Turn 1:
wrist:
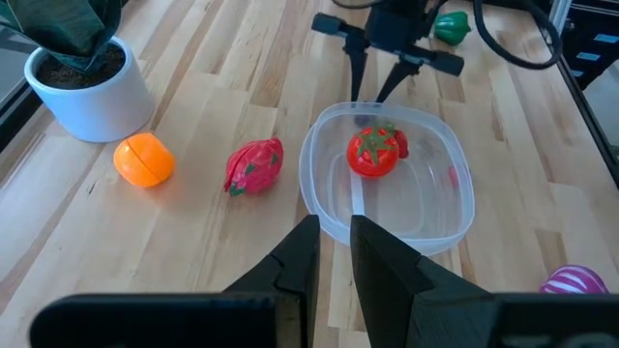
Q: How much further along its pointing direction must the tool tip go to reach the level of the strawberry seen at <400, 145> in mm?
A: 247mm
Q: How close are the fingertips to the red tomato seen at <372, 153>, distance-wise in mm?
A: 238mm
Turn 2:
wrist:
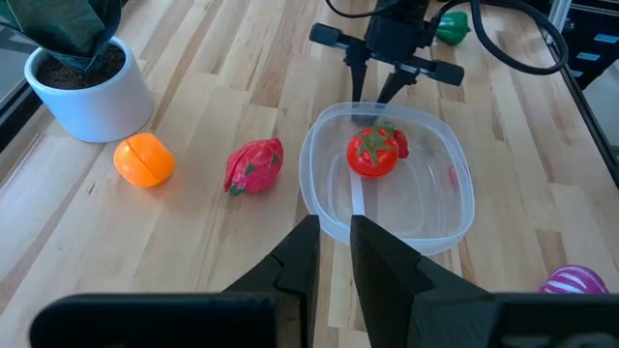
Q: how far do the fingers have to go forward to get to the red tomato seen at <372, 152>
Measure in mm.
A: 229mm
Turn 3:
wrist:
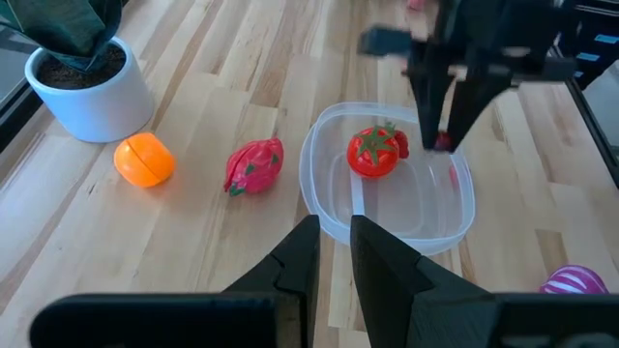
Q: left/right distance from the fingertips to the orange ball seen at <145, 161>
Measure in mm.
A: Left 166mm
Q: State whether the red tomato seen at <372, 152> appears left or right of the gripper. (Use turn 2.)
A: Right
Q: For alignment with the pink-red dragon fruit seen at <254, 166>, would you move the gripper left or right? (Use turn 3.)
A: Left
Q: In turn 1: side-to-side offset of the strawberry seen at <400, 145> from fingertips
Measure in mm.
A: Right 89mm
